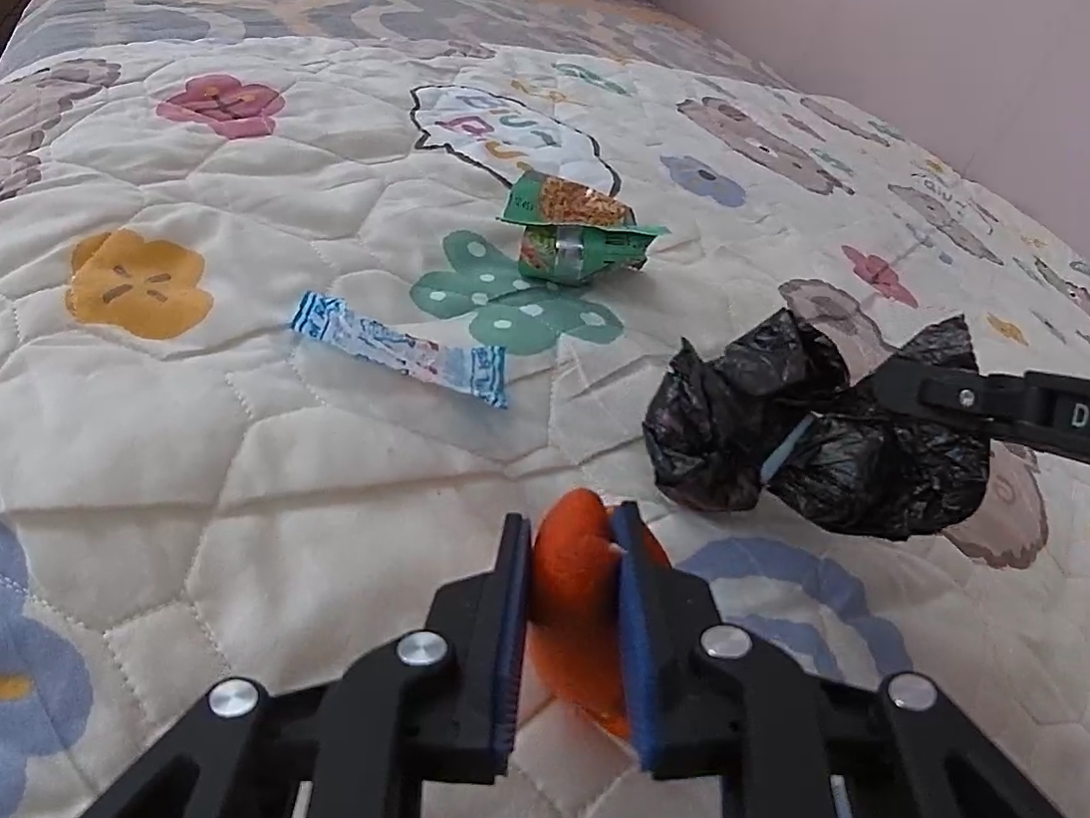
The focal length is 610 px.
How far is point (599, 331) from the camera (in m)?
0.273
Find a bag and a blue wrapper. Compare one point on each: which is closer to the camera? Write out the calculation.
Bag: at (806, 439), depth: about 19.3 cm
Blue wrapper: at (403, 350), depth: about 21.3 cm
Depths: 19.3 < 21.3
Closer: bag
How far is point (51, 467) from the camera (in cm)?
12.2
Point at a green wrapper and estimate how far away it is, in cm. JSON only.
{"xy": [577, 235], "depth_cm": 28.0}
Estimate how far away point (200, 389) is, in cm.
16.5
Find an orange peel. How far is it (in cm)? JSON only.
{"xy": [579, 569], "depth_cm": 10.6}
